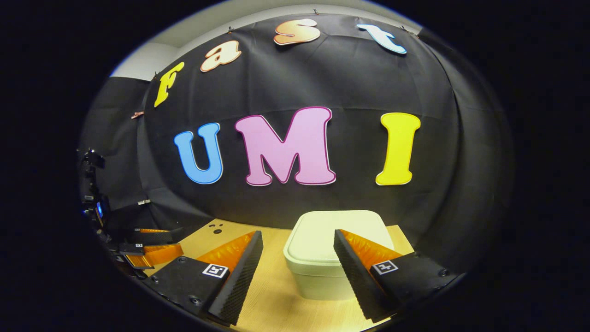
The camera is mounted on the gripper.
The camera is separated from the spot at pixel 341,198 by 53.6 cm.
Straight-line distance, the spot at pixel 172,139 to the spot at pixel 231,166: 39.3 cm.
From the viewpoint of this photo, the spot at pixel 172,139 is 53.3 cm away.
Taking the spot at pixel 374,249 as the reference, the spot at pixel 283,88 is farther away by 33.8 cm.
